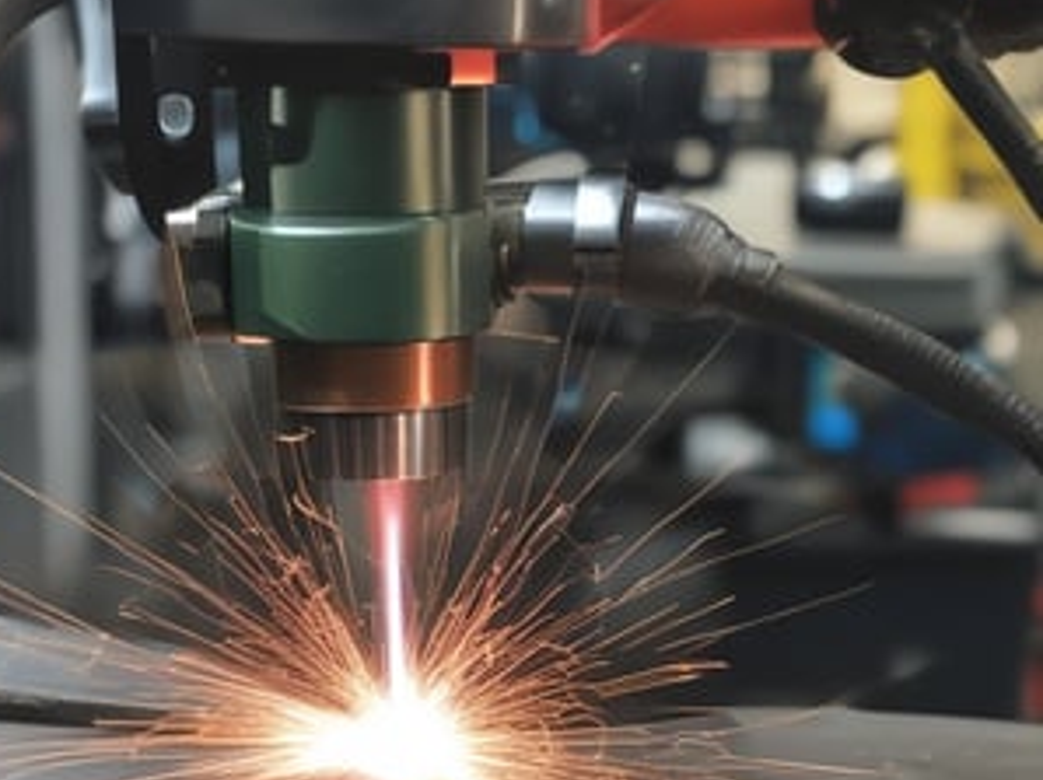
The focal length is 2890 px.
Operator: In three-dimensional space, how far apart are the green cylindrical machine part at (362, 215) and the welding nozzle at (379, 407), in metres? Leave out the unit.
Robot: 0.050
Operator: Guess how far the green cylindrical machine part is from the lens. Answer in metres. Leave out the unit.
Robot: 0.699
Operator: So how far away from us is the welding nozzle in this picture, in metres? Leave out the unit.
Robot: 0.722
Operator: Checking: how far is the surface at (670, 267) from my camera right now, in metres? Leave out the unit.
Robot: 0.761
Operator: Work out how far the surface at (691, 243) is from the surface at (176, 166). Answer in metres. Leave out the unit.
Robot: 0.138
Operator: What's the depth to the surface at (337, 278), in metres? Leave out the unit.
Robot: 0.700
Operator: Please report the distance between the lens and the surface at (176, 166). Answer in metres. Leave out the unit.
Robot: 0.769
Operator: Distance of the surface at (691, 243) from the lens, in metres? Leave out the unit.
Robot: 0.762
